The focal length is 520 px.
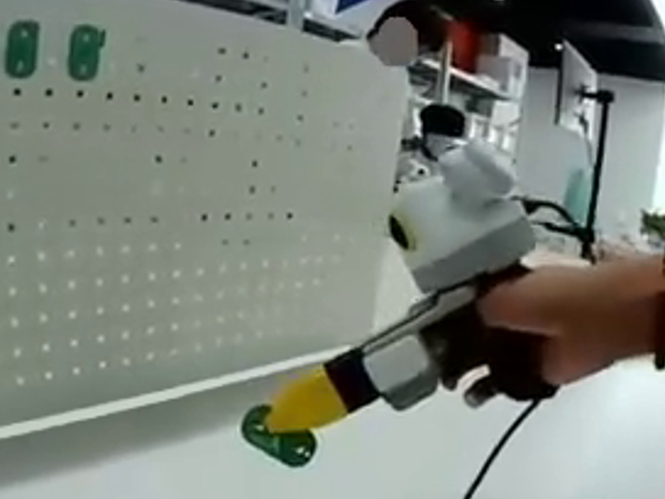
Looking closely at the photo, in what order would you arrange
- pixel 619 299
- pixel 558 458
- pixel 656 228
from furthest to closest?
pixel 656 228 > pixel 558 458 > pixel 619 299

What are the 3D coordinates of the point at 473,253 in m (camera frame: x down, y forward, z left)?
(0.001, 0.264, -0.073)

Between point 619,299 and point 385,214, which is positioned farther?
point 385,214

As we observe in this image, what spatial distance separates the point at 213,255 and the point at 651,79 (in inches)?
238.71

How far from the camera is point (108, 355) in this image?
16.59 inches

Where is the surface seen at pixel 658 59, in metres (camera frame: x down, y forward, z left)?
(-2.186, 4.595, -3.556)

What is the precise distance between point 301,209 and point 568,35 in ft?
17.872

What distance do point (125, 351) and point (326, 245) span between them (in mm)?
256

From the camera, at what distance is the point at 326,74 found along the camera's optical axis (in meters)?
0.533

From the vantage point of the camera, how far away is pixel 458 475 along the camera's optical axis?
0.403 m

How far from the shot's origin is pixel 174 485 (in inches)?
13.54

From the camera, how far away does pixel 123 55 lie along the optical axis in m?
0.375

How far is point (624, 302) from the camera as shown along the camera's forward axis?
24.5cm

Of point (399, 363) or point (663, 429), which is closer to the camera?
point (399, 363)

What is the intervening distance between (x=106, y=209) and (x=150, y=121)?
82 mm

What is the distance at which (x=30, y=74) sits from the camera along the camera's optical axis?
32.5cm

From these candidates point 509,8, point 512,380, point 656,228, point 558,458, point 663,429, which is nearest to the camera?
point 512,380

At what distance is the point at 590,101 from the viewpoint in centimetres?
215.7

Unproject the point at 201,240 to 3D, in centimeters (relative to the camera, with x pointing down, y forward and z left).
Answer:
(-0.9, 47.0, 12.1)

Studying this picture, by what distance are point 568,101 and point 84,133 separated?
2.011m

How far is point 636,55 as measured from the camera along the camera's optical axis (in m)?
4.693

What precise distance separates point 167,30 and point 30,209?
7.27 inches

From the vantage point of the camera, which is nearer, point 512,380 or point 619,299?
point 619,299
